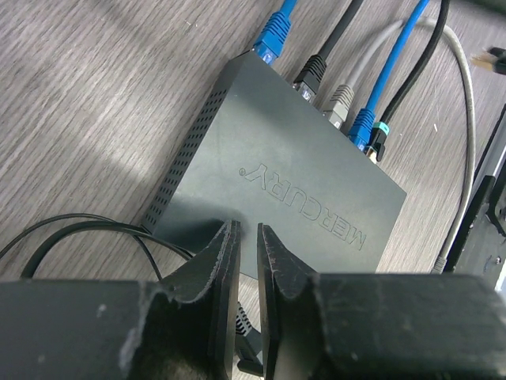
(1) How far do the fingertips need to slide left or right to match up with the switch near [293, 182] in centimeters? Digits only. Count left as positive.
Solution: -2.6
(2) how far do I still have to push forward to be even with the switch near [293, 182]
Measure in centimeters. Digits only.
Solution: 3.2
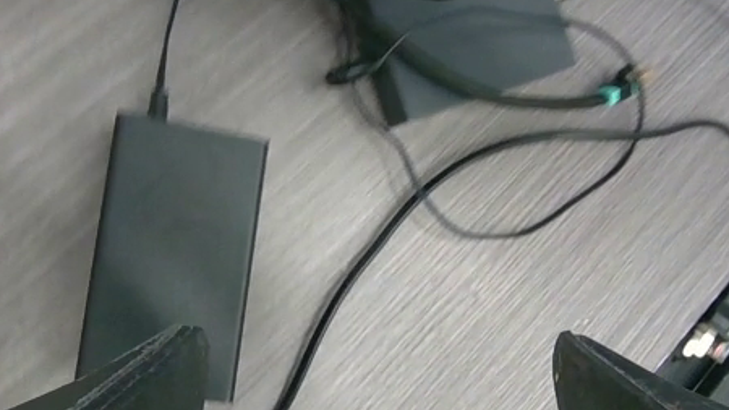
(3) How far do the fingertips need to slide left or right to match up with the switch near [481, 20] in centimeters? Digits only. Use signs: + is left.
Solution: -4.7
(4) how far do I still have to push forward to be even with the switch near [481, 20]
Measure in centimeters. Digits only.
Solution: 20.0
